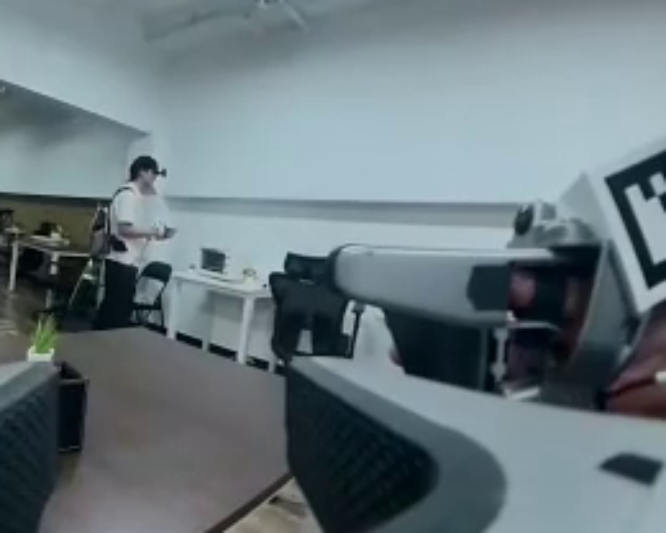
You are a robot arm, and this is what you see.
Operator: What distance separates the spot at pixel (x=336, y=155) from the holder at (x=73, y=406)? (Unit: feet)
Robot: I get 9.6 feet.
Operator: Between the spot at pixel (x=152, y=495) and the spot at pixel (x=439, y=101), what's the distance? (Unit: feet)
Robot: Roughly 10.1 feet in a straight line.
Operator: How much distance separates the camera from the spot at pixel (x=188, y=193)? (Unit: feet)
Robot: Approximately 11.8 feet.
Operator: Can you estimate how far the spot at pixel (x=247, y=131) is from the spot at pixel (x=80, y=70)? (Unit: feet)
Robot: My estimate is 5.5 feet.
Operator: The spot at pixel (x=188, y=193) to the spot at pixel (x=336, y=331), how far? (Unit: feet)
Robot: Best guess: 6.7 feet.
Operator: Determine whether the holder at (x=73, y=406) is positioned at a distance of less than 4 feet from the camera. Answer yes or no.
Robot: Yes.
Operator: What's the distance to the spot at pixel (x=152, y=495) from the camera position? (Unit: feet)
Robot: Its depth is about 1.6 feet.
